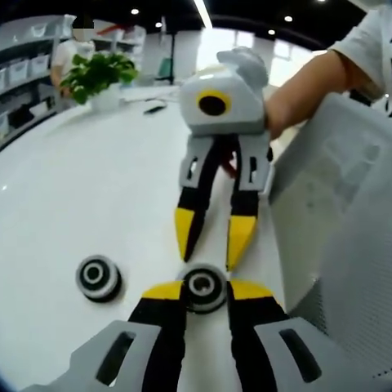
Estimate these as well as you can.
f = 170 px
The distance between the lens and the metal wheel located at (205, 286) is 12.6 centimetres.
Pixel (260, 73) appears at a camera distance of 11.6 centimetres.
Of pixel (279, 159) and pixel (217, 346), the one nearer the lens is pixel (217, 346).
